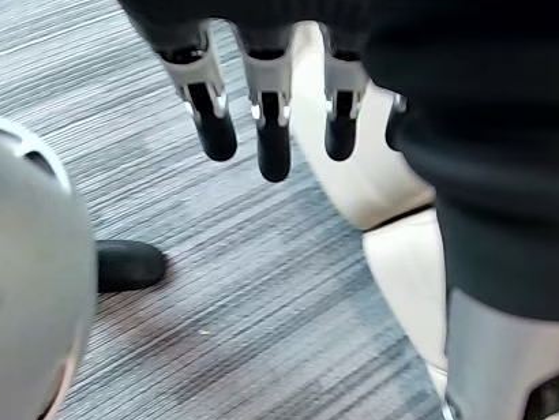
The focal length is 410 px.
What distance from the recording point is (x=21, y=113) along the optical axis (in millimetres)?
601

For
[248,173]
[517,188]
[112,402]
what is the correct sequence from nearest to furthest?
[517,188] → [112,402] → [248,173]

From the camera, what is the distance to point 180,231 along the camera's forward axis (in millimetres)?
604

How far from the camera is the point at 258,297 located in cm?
60.1

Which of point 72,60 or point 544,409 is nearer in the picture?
point 544,409

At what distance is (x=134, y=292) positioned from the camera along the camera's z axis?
57.5 centimetres

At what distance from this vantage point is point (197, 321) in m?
0.580

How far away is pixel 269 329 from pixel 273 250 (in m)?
0.117

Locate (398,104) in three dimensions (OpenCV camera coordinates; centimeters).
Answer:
(2.7, -2.4, 9.2)

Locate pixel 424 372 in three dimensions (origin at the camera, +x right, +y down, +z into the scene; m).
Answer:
(0.230, 0.258, 0.615)

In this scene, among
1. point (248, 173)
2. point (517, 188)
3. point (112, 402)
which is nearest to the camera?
point (517, 188)

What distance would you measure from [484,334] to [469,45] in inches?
1.95

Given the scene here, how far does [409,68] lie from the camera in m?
0.064

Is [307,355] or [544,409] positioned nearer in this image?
[544,409]

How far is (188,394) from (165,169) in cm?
31.7

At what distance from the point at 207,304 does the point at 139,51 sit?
0.386m

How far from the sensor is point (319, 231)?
0.642 m

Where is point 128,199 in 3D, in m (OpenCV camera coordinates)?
(-0.208, -0.012, 0.600)

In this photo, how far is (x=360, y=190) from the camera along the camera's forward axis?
0.466 meters

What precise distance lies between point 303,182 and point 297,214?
0.176ft

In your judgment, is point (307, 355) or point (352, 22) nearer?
point (352, 22)

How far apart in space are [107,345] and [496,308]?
57.3cm

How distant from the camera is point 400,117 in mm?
93
